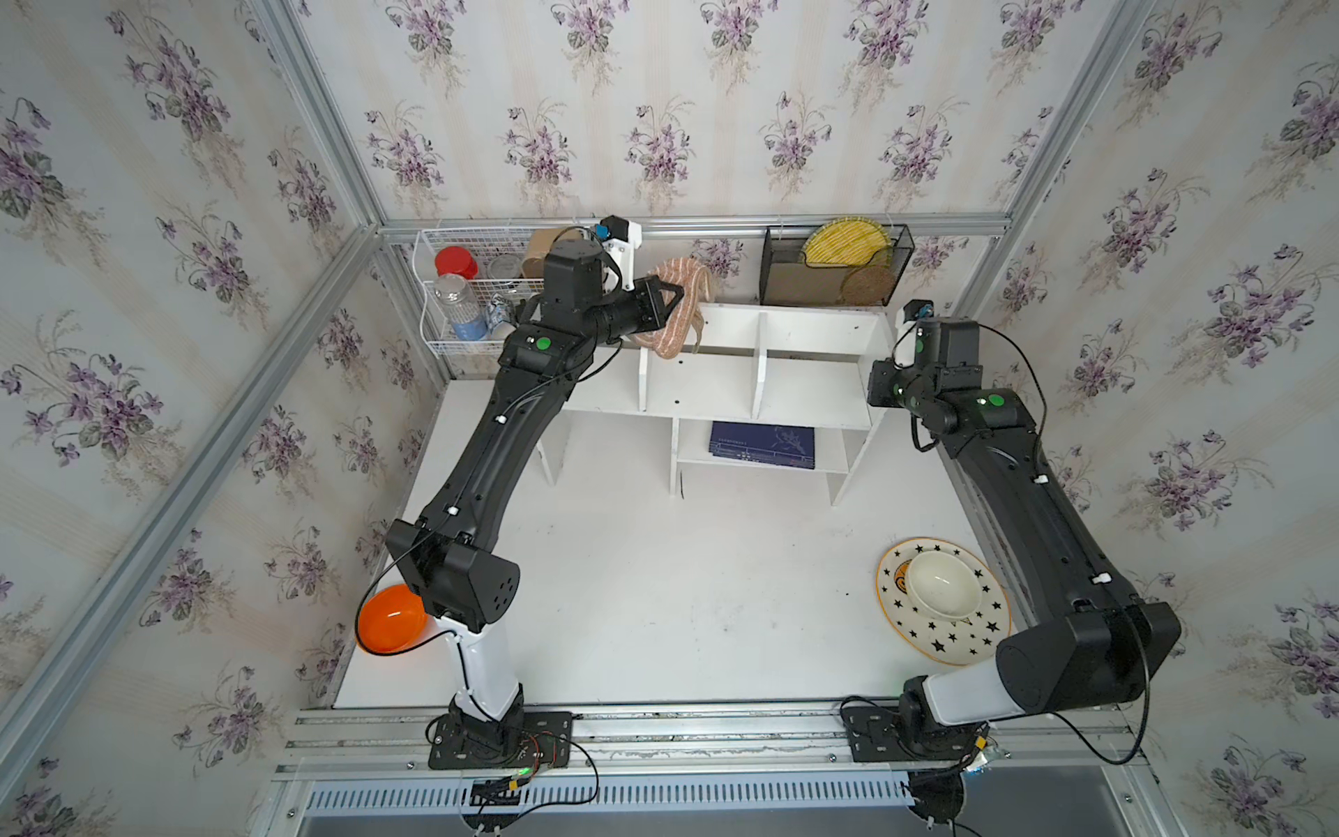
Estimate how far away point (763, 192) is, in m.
0.954
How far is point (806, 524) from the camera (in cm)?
97.3
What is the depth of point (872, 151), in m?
0.896
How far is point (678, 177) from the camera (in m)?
0.931
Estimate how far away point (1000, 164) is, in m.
0.910
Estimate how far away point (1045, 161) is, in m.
0.871
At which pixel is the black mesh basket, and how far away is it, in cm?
(787, 281), 97.3 cm
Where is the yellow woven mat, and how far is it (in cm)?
(839, 244), 96.7 cm
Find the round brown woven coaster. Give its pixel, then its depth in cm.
(865, 285), 99.1 cm
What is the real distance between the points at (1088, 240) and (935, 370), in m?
0.515
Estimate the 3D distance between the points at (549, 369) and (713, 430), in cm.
46.5
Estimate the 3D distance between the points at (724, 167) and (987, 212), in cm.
51.2
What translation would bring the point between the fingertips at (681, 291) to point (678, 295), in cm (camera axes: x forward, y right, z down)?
-1.3, -0.4, 0.9
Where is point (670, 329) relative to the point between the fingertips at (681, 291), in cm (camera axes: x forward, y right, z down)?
-2.0, -1.5, 5.8
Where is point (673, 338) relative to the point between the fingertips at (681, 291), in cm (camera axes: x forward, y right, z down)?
-1.7, -1.1, 7.0
